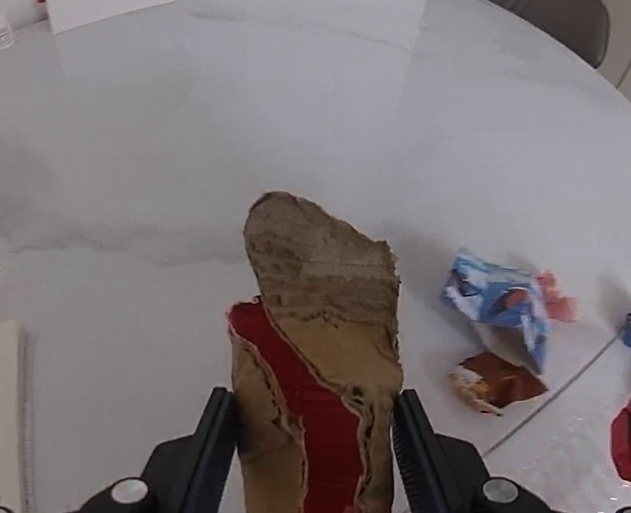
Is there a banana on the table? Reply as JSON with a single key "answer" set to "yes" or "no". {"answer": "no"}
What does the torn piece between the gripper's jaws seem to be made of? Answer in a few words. Corrugated cardboard
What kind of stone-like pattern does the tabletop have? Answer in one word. Marble
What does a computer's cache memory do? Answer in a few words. Stores frequently used data for quick access
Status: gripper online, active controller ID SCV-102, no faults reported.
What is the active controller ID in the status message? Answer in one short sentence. The active controller ID is SCV-102.
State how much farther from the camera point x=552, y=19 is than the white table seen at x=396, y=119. by 12.0 in
